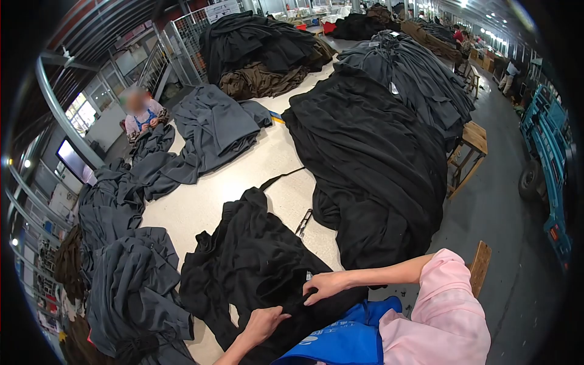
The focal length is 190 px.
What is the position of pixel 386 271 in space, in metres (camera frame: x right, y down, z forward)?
(0.175, 0.150, 0.292)

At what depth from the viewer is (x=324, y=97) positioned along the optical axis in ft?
2.12

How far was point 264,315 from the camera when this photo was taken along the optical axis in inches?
12.42

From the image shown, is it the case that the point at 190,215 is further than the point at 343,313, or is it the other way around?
the point at 190,215

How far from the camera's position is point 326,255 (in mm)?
537

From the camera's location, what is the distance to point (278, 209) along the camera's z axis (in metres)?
0.66

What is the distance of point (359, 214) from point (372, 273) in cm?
21.8

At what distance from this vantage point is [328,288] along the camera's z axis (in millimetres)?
317

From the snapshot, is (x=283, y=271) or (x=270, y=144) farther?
(x=270, y=144)

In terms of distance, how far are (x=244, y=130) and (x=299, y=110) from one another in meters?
0.35

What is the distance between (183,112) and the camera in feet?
3.69

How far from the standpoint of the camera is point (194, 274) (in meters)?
0.51

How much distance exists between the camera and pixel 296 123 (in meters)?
0.70

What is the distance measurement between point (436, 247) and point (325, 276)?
4.194 feet

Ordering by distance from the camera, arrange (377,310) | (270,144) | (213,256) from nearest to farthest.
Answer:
(377,310), (213,256), (270,144)

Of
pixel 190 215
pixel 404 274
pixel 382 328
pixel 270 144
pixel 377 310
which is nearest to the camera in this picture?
pixel 382 328

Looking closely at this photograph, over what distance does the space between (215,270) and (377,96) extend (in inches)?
34.37

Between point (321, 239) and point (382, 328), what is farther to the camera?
point (321, 239)

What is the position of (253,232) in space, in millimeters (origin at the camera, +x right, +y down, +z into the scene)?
(-120, 129, 568)

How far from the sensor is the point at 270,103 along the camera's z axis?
1.05 metres

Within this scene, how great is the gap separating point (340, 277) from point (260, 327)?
0.622 feet

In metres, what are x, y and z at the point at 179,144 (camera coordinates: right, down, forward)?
(-0.703, -0.294, 1.001)

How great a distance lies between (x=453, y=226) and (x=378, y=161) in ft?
4.09
